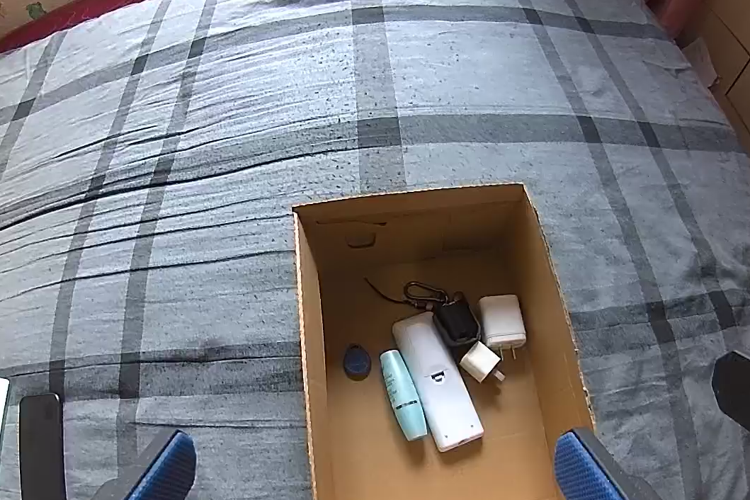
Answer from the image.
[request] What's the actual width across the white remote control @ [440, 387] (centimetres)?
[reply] Somewhere near 4.4 centimetres.
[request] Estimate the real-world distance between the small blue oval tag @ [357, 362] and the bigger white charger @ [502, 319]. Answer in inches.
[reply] Estimated: 6.0 inches.
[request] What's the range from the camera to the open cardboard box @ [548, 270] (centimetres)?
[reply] The depth is 35.3 centimetres.
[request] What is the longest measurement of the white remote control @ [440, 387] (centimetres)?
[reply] About 13.4 centimetres, I think.
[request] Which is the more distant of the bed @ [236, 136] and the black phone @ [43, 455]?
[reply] the bed
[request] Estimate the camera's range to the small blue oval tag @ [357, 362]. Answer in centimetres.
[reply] Estimated at 43.2 centimetres.
